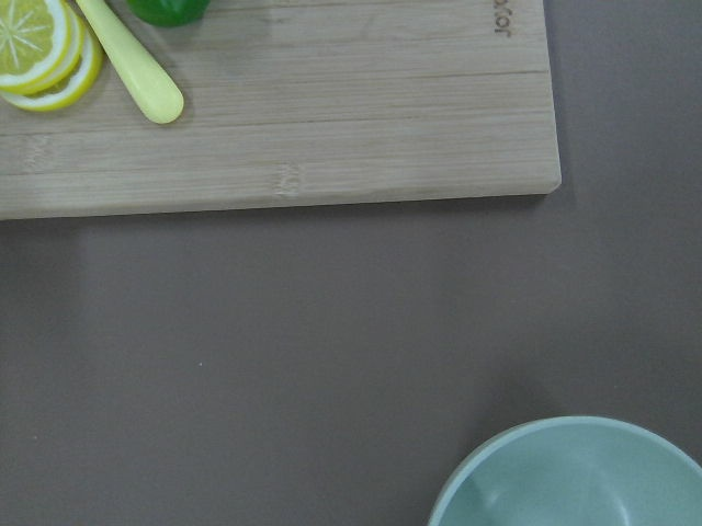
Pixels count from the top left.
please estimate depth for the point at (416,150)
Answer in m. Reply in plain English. Somewhere near 0.265 m.
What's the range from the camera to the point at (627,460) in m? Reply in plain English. Close to 0.228 m.
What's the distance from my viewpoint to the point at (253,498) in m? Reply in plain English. Approximately 0.257 m.
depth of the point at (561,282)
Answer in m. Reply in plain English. That's 0.272 m.
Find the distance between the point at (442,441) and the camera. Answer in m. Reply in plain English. The point at (442,441) sits about 0.261 m away.
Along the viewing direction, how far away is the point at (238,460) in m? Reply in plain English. The camera is 0.259 m from the point at (238,460).
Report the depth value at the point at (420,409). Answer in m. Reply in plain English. It's roughly 0.263 m from the lens.
